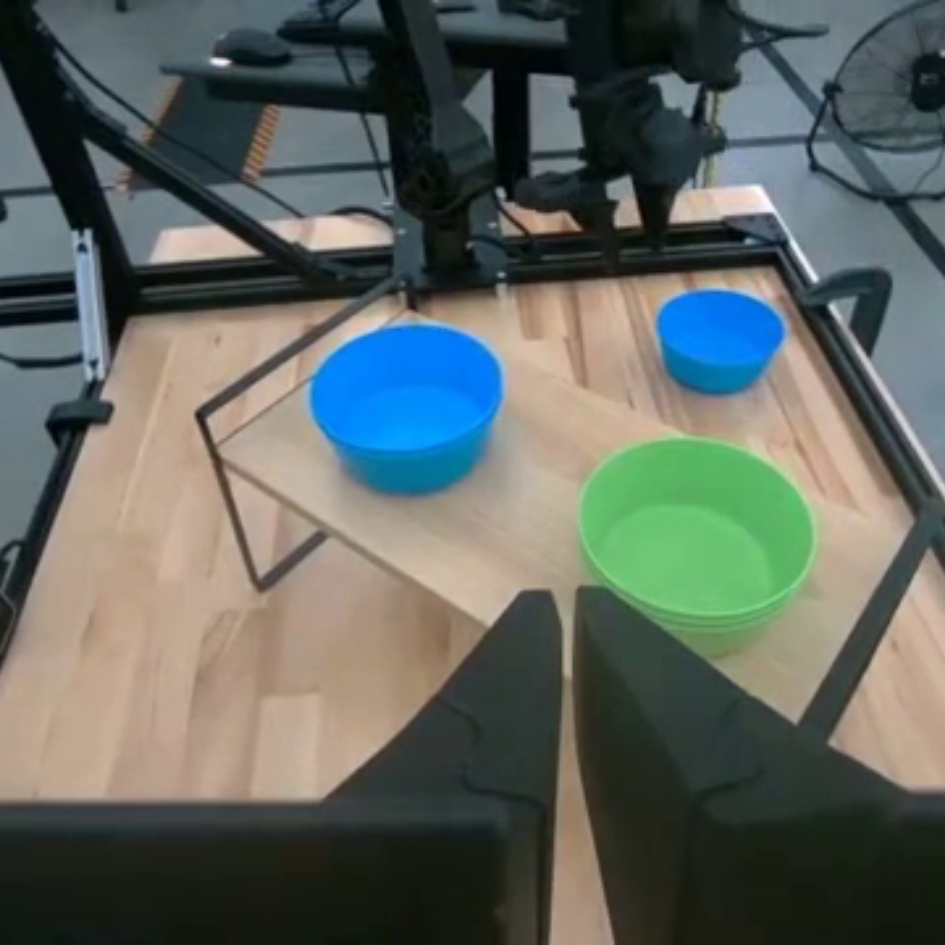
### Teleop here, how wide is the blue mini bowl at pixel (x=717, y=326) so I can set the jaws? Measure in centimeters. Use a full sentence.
To grasp the blue mini bowl at pixel (x=717, y=326), the gripper must open about 11.2 cm.

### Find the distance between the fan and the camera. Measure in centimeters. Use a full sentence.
The fan has a depth from the camera of 255.7 cm.

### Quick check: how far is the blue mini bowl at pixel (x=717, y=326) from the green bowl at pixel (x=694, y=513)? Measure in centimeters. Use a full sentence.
The Euclidean distance from the blue mini bowl at pixel (x=717, y=326) to the green bowl at pixel (x=694, y=513) measures 40.4 cm.

